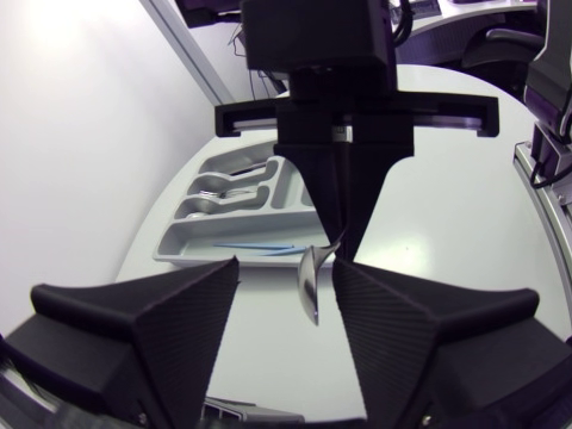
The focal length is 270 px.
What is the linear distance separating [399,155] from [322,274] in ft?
0.88

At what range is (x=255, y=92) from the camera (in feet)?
4.40

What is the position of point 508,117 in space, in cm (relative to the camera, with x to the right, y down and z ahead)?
(39.9, -16.3, 33.7)

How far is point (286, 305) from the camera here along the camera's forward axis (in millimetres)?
351

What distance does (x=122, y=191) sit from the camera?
69.0 centimetres

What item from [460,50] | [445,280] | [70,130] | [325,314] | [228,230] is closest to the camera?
[445,280]

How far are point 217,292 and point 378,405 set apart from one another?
65 mm

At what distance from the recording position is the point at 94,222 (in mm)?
596

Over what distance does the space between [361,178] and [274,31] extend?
0.08m

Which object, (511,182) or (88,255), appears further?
(88,255)

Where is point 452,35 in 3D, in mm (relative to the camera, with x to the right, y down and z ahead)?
(1017, -1058, 1131)

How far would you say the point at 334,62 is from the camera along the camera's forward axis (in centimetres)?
6.7

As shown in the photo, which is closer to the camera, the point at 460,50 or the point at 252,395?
the point at 252,395

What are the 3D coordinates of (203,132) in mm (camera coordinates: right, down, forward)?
(-343, -333, 1041)

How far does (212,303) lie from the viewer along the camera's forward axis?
8.3 cm

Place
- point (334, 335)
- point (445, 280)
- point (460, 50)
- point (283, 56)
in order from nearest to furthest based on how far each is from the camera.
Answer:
point (283, 56) < point (445, 280) < point (334, 335) < point (460, 50)

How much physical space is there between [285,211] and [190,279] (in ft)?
1.09

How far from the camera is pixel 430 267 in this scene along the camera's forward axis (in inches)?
11.25

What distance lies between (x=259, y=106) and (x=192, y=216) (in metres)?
0.45

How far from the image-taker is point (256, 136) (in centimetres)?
70.5

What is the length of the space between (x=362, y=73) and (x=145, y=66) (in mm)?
1004

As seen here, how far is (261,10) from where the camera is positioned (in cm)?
6.5

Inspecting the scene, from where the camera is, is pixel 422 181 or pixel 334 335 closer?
pixel 334 335
